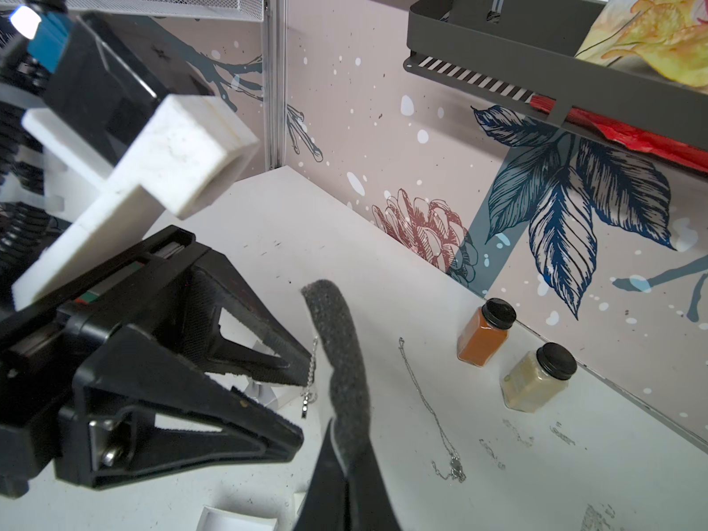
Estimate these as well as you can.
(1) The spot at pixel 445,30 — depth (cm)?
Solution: 33.5
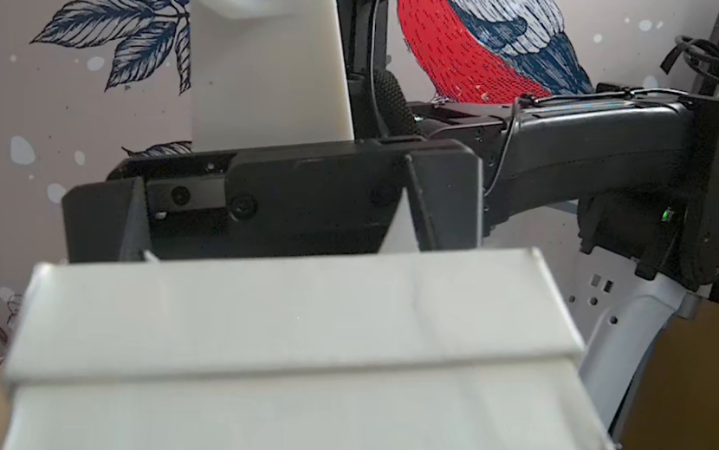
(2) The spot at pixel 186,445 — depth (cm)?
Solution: 6.6
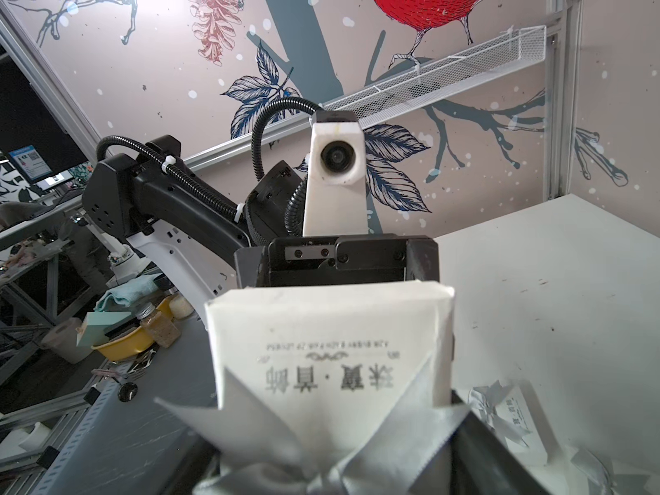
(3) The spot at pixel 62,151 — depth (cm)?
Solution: 71.7
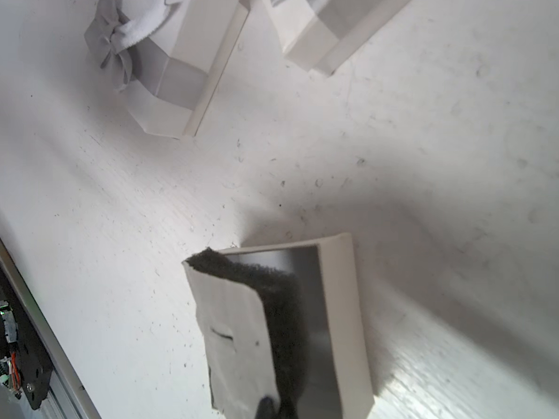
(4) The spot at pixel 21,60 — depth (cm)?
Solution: 34.8
